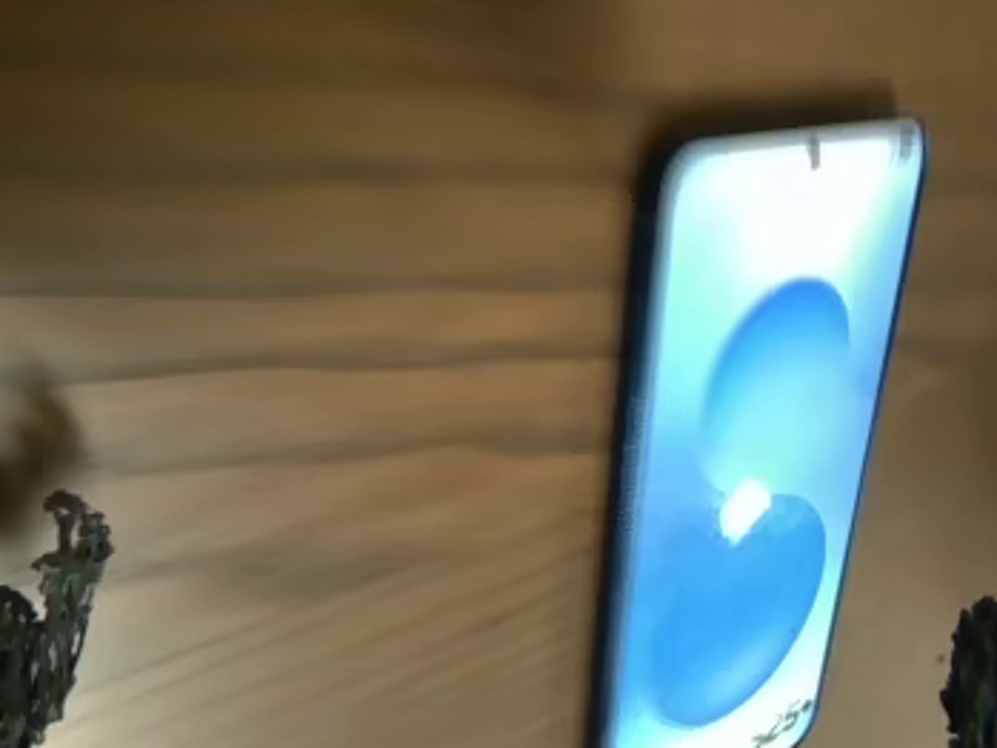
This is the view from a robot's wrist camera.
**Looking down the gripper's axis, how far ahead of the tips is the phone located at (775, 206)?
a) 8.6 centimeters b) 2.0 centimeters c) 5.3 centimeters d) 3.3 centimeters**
a)

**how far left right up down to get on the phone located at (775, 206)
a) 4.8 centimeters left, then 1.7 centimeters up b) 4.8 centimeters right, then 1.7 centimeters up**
b)

